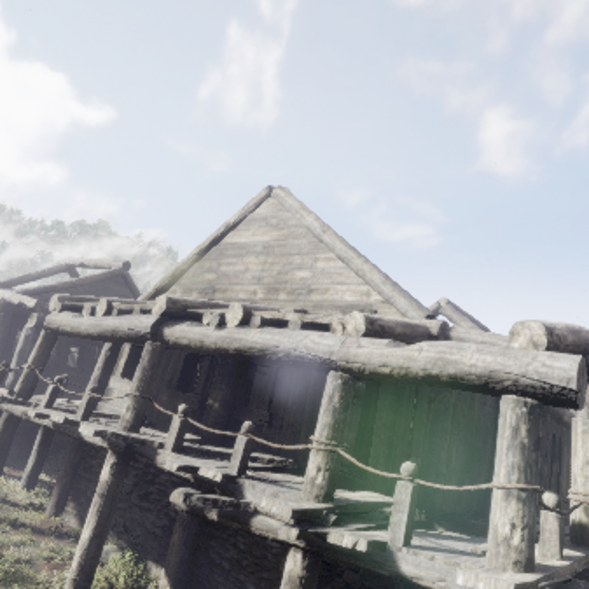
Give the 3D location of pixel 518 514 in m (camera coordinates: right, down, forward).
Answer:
(2.24, 2.26, 5.91)

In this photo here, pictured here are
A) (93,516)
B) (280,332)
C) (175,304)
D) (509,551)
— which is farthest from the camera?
(175,304)

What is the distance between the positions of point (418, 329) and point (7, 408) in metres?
9.52

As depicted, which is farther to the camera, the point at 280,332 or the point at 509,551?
the point at 280,332

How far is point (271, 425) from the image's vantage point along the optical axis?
11.0 metres

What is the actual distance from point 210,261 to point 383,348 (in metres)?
7.54

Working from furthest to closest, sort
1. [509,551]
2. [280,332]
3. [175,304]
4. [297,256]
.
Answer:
[297,256] → [175,304] → [280,332] → [509,551]

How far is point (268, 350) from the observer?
873cm

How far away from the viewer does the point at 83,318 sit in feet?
40.4

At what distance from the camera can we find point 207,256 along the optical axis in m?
14.3

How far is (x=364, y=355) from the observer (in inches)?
300

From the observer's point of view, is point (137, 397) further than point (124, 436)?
Yes

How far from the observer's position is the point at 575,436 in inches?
317

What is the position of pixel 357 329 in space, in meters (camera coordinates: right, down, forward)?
(0.86, 0.53, 8.16)

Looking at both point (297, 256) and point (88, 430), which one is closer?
point (88, 430)

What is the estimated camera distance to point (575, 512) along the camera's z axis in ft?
25.2

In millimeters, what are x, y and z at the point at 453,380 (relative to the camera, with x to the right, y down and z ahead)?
(1849, 1040, 6880)

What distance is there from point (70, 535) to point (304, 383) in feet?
22.1

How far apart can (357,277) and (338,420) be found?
4.10 meters

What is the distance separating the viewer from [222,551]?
10.5 metres

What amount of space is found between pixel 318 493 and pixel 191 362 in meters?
6.52

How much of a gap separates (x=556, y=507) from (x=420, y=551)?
5.67ft

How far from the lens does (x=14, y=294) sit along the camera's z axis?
18.9 m
